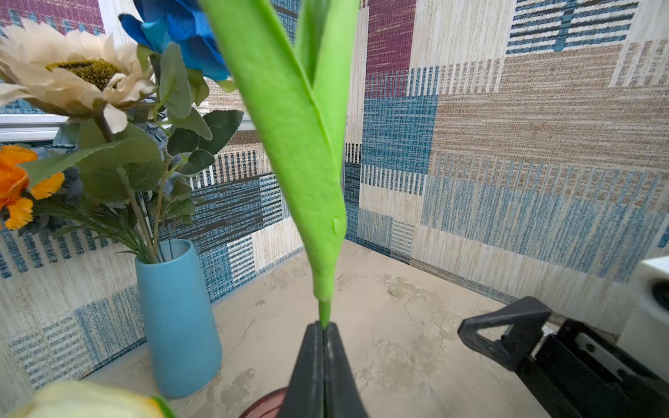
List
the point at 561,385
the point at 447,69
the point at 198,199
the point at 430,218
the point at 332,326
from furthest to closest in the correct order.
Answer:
the point at 430,218 > the point at 447,69 > the point at 198,199 > the point at 561,385 > the point at 332,326

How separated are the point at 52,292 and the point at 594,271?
3.246 feet

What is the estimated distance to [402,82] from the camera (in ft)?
2.07

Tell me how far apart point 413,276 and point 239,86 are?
66.9 cm

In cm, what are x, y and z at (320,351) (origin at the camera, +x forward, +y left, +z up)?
(7.6, 0.0, -4.5)

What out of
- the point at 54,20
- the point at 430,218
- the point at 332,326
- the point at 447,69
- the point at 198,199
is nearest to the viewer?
the point at 332,326

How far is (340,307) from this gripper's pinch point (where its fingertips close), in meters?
0.48

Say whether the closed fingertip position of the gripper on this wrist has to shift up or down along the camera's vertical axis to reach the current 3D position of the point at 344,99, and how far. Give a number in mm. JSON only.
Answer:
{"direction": "up", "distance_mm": 83}

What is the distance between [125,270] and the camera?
0.43 metres

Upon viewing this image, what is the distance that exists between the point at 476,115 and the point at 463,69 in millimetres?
102

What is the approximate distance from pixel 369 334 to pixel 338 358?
45.7cm

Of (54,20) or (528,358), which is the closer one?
(528,358)

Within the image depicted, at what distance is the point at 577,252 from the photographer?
490mm

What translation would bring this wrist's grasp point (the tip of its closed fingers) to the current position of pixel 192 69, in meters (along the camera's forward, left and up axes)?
(0.058, 0.083, 0.132)

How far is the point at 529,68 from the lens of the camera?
1.530 feet

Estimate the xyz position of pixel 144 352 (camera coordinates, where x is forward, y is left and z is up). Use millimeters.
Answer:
(435, 329, -262)

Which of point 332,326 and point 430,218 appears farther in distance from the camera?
point 430,218

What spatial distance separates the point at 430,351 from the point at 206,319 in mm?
401

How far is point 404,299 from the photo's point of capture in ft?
1.83

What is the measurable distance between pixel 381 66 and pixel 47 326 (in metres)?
0.86

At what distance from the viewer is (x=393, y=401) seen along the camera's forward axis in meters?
0.36

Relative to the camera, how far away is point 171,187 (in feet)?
1.08

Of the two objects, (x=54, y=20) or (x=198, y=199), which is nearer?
(x=54, y=20)

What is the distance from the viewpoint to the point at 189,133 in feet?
0.69

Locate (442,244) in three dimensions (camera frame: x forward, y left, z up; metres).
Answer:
(0.673, -0.349, -0.113)

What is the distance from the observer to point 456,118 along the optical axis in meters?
0.57

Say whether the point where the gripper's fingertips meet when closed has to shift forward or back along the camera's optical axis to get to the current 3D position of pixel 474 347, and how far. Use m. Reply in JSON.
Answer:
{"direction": "forward", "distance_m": 0.113}
